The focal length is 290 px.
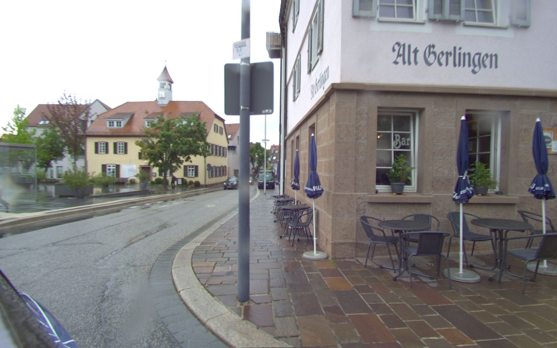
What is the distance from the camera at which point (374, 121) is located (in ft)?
15.9

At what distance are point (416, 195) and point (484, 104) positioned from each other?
1887 mm

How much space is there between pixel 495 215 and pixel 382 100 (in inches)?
109

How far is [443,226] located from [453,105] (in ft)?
6.64

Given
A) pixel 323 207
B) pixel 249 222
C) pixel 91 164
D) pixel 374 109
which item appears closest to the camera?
pixel 374 109

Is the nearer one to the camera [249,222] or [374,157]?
[374,157]

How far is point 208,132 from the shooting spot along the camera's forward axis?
129 ft

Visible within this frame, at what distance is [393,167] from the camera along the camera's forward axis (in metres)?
5.21

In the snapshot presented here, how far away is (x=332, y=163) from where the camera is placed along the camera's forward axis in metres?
5.04

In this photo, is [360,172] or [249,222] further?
[249,222]

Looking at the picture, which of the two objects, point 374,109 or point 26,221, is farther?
point 26,221

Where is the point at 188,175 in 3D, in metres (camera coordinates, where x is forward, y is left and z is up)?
(38.96, 11.50, -0.36)

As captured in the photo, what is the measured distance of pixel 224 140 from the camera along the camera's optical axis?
48.2 meters

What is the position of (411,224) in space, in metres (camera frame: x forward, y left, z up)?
(4.90, -2.32, -0.85)

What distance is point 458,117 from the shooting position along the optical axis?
494 cm

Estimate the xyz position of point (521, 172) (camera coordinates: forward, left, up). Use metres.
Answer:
(5.06, -4.32, 0.01)

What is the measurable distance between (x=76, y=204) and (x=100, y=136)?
26331mm

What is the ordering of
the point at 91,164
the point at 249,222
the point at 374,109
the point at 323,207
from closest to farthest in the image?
the point at 374,109
the point at 323,207
the point at 249,222
the point at 91,164

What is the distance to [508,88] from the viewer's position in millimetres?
5039

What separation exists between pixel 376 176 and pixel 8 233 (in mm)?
11411

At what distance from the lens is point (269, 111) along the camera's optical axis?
10.7 feet

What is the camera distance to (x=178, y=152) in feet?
93.8

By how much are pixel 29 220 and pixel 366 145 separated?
1218 centimetres
